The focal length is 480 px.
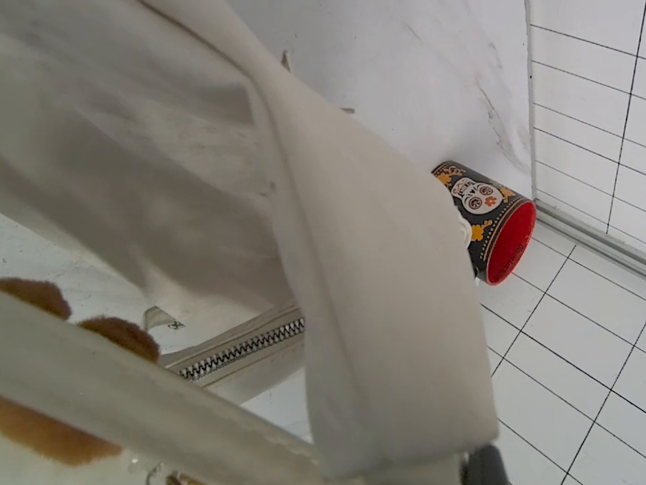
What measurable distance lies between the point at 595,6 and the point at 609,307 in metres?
0.470

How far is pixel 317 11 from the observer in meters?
0.358

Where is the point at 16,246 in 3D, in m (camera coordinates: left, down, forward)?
(0.161, -0.001, 0.310)

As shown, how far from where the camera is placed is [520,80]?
1.925ft

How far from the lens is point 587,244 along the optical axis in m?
0.771

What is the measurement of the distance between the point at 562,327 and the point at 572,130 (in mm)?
309

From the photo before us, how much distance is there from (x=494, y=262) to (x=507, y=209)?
6.3cm

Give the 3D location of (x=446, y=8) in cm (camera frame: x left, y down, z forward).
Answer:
(-12.0, -21.4, 43.9)

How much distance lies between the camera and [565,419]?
682 mm

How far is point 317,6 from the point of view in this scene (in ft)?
1.165

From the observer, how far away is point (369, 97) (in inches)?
17.30

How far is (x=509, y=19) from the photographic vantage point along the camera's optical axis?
505mm

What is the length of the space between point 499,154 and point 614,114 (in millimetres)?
166

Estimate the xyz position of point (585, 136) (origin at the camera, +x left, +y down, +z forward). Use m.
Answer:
(-0.372, -0.139, 0.611)

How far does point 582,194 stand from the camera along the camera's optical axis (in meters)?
0.707

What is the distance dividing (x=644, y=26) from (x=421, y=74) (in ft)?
0.797

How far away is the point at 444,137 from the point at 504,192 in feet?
0.320

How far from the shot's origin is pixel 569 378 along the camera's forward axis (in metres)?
0.704
